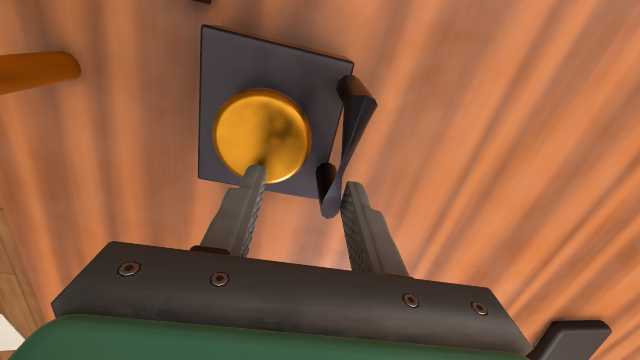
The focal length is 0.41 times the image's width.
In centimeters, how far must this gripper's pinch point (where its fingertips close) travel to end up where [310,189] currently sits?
3.9

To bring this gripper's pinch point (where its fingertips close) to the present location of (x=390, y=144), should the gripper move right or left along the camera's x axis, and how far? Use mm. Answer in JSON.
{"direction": "right", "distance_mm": 69}

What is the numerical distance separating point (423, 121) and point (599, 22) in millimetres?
132

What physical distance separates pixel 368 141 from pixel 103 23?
20.5 centimetres

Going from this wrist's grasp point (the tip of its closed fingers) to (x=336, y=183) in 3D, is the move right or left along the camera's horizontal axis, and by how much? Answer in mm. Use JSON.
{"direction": "right", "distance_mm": 18}

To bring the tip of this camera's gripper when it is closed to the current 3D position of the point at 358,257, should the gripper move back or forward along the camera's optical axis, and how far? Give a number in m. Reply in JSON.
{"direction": "back", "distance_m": 0.047}

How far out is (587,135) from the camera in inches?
9.15

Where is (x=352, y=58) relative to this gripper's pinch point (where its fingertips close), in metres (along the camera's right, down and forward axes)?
(0.033, -0.093, 0.034)

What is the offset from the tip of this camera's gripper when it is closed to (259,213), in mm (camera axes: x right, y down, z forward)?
(-48, 27, 96)

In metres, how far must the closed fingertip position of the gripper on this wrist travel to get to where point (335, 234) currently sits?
0.12

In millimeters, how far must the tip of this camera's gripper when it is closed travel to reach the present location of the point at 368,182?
99

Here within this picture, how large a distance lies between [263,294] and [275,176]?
103mm

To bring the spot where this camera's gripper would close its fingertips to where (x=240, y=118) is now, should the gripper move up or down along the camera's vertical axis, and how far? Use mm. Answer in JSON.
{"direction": "up", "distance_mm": 38}

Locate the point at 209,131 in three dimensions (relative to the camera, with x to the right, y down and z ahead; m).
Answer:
(-0.073, -0.032, 0.180)

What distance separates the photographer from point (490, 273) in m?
0.31

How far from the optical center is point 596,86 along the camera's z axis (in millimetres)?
213

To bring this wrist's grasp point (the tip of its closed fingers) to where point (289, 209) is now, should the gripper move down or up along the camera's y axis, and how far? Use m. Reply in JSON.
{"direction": "down", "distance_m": 0.023}

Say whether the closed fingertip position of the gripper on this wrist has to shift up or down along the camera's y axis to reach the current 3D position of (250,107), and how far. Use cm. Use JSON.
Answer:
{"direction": "up", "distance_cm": 4.3}

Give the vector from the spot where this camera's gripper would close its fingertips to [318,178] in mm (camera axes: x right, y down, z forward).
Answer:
(8, -6, 16)

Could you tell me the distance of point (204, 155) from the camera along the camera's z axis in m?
0.19
